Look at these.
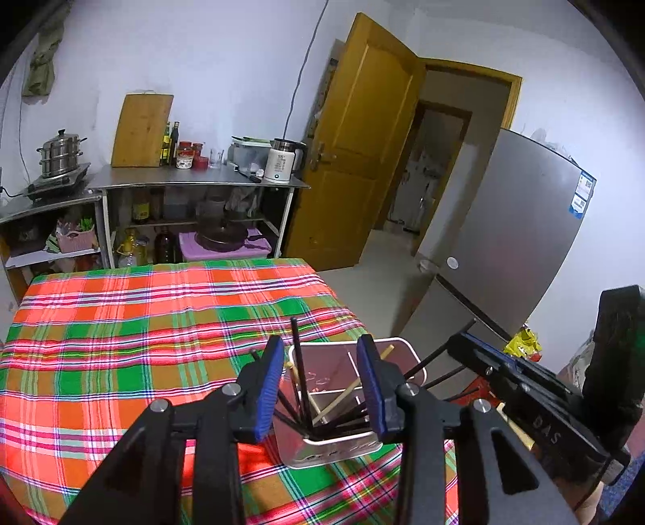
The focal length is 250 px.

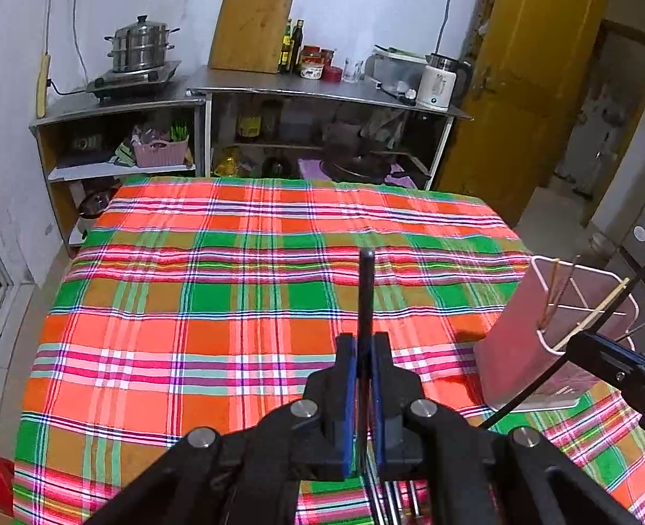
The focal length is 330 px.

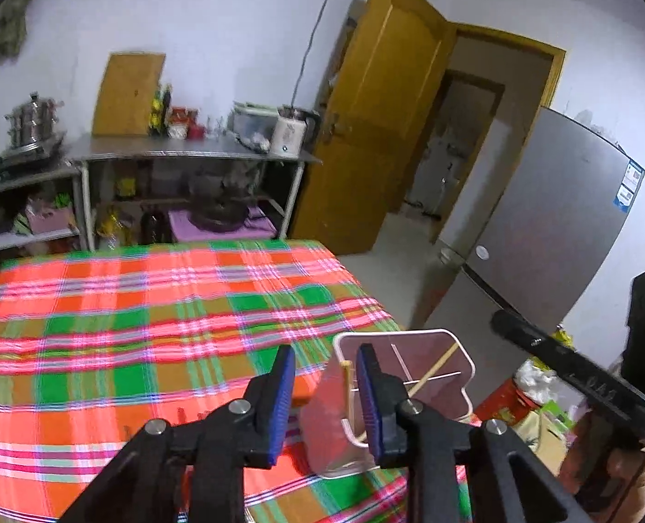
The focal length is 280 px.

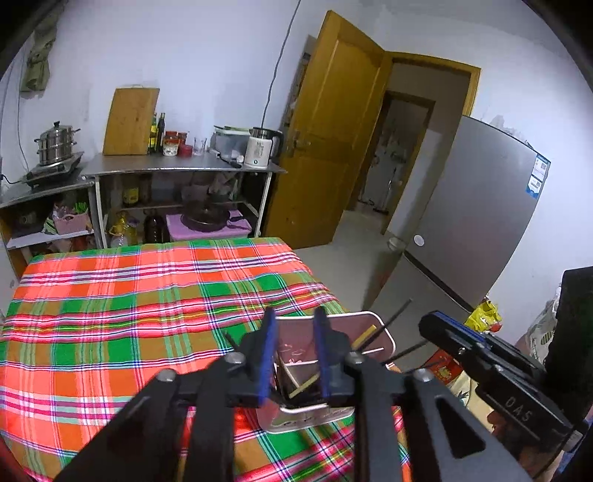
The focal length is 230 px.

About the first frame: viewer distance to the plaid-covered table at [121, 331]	303 millimetres.
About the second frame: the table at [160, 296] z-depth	344 millimetres.
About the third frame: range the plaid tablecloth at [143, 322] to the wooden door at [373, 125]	1589 millimetres.
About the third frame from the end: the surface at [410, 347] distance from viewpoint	346 millimetres.
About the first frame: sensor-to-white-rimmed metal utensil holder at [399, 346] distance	282 millimetres.
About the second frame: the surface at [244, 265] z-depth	398 millimetres.
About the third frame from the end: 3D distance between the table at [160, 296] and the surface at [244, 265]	109 millimetres.
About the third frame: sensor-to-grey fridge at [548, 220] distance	769 millimetres.
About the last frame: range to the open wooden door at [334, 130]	1463 millimetres.
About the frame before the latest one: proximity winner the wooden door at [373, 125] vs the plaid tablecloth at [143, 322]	The plaid tablecloth.
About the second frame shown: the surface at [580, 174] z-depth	2871 millimetres.
